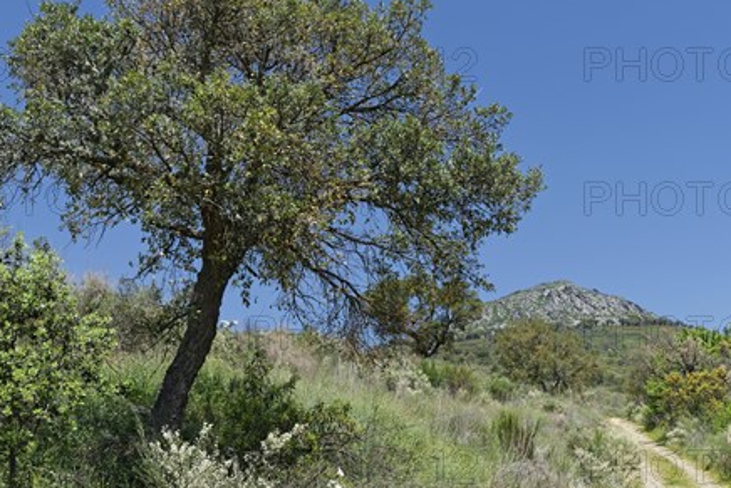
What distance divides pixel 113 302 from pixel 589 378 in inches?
1815

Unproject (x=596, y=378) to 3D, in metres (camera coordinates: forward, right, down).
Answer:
(57.37, 19.37, 11.27)

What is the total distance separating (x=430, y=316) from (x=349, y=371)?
6.94m

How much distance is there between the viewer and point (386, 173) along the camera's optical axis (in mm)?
9777

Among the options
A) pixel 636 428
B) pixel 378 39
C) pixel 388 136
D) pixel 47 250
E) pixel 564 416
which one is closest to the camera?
pixel 47 250

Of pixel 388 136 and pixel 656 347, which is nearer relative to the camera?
pixel 388 136

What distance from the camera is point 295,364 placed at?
18317 mm

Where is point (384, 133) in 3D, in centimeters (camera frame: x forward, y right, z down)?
(959, 27, -152)

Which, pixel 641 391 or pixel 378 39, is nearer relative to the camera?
pixel 378 39

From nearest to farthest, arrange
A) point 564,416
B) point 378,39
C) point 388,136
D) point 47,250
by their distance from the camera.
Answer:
1. point 47,250
2. point 388,136
3. point 378,39
4. point 564,416

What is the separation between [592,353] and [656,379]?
18.8 meters

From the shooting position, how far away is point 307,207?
8646mm

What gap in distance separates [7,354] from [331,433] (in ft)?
16.3

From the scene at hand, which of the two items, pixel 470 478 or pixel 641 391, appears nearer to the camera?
pixel 470 478

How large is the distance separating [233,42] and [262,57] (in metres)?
0.48

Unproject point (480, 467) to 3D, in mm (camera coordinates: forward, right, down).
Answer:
(11849, 1975, 3827)

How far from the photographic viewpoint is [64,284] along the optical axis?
24.5 ft

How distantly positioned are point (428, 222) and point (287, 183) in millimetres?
2464

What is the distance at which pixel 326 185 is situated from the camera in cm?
931

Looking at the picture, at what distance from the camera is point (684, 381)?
113 feet

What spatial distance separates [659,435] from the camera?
32117 mm

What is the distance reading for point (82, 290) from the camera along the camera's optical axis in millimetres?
17988

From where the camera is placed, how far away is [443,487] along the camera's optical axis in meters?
9.65
